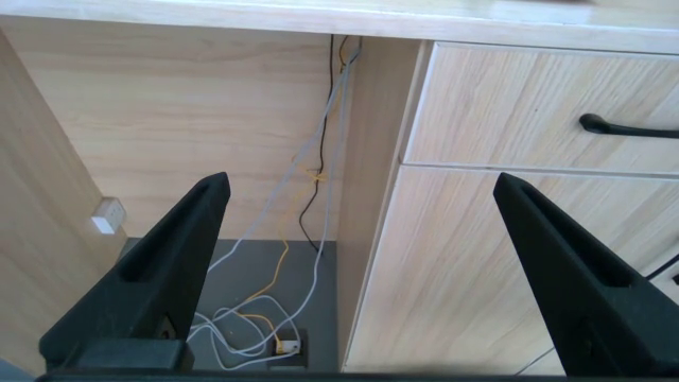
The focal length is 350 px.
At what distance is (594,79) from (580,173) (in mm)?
110

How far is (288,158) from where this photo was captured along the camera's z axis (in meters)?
1.008

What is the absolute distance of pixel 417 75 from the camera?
0.924ft

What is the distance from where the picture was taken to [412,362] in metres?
0.787

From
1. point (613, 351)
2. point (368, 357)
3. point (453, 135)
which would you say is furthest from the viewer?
point (368, 357)

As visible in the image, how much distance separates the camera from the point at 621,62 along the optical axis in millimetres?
270

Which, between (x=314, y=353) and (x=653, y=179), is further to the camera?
(x=314, y=353)

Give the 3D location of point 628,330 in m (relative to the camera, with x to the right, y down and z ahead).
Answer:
(0.057, 0.025, 0.073)

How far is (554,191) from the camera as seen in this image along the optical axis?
1.237 feet

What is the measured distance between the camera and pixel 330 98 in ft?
2.806

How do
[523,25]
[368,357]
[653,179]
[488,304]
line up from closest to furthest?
1. [523,25]
2. [653,179]
3. [488,304]
4. [368,357]

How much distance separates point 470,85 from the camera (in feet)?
0.923

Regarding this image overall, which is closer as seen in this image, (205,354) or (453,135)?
(453,135)

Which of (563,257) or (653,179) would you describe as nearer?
(563,257)

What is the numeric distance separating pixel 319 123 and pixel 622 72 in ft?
2.312

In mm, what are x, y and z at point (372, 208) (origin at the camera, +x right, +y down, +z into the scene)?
(43, 7, 470)

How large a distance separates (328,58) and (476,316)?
601 mm

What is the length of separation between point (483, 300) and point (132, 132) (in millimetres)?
920

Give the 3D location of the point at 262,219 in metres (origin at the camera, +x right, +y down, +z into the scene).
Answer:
(-0.257, 0.053, 1.196)

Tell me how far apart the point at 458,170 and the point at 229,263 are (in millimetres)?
1010

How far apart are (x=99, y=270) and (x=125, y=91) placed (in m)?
0.568

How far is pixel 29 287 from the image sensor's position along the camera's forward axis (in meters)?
0.855

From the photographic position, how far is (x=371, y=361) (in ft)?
2.586
